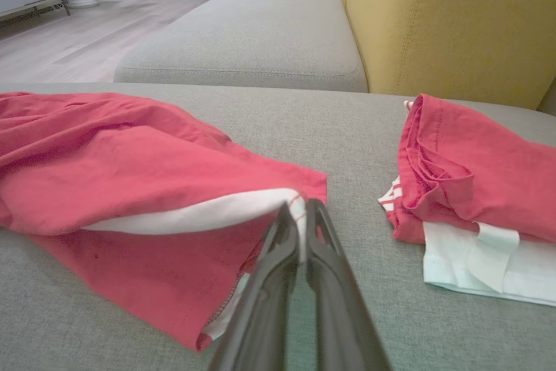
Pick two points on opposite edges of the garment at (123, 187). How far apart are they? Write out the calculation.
True span ≈ 12.7 cm
Edge pixels: (77, 274), (169, 104)
Apparent span = sqrt((169 - 77)^2 + (274 - 104)^2) = 193 px
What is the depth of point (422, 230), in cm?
19.7
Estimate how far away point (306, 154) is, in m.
0.273
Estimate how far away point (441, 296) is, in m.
0.178
